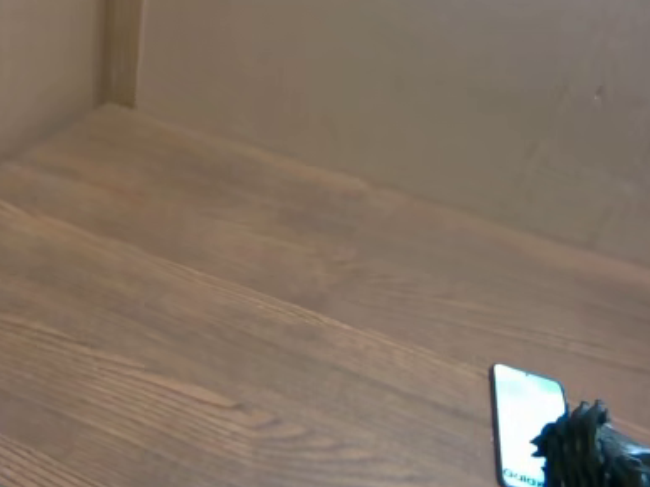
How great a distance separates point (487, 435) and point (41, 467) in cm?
41.0

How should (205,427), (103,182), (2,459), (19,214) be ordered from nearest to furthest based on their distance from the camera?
(2,459) → (205,427) → (19,214) → (103,182)

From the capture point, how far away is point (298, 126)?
93.2 centimetres

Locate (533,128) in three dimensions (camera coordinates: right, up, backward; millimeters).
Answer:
(306, 171, -862)

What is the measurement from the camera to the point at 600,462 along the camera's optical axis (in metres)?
0.081

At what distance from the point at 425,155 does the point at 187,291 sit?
48.0cm

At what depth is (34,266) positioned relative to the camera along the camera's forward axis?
579 millimetres

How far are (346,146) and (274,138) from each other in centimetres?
12.6

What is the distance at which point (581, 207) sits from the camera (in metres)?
0.907

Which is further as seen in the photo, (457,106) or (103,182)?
(457,106)

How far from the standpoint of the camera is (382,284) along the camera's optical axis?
0.712 m

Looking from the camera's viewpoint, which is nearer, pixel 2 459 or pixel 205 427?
pixel 2 459

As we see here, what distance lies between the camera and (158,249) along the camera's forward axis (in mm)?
658

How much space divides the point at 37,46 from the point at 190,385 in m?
0.575

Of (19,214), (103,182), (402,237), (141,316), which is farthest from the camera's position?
(402,237)

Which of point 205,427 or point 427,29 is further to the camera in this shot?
point 427,29

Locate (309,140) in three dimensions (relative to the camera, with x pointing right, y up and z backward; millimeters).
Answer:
(-29, 176, -939)

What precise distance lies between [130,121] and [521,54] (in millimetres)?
630

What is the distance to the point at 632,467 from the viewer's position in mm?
77

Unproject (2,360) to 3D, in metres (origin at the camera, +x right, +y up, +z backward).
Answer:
(-0.298, -0.108, -0.468)

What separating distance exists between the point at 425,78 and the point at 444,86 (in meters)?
0.030

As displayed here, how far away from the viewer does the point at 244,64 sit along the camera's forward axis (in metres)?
0.899

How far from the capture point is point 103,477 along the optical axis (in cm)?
40.9
